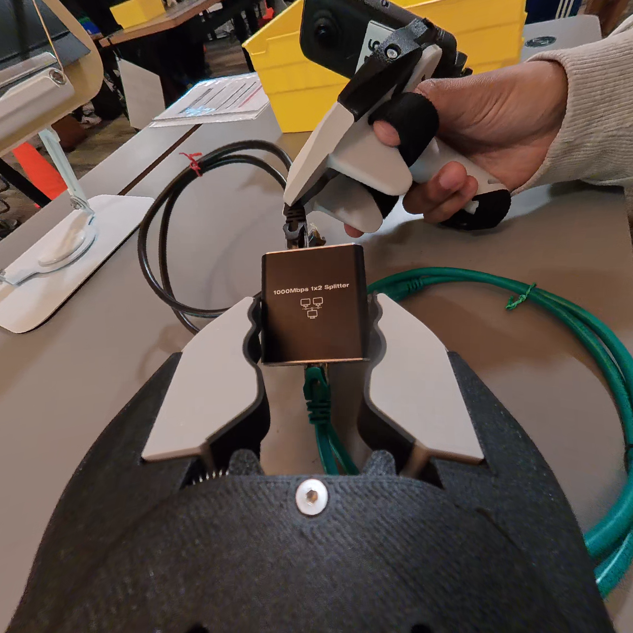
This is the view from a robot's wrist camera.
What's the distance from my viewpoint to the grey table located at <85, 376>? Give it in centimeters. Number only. 23.1
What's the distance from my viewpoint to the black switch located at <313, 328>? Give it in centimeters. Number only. 12.4
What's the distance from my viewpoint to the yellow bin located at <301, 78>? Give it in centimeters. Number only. 32.3
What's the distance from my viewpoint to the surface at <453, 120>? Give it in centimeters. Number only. 16.2
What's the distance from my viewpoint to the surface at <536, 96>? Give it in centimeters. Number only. 15.7
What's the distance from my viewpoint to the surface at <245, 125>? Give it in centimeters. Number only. 45.0
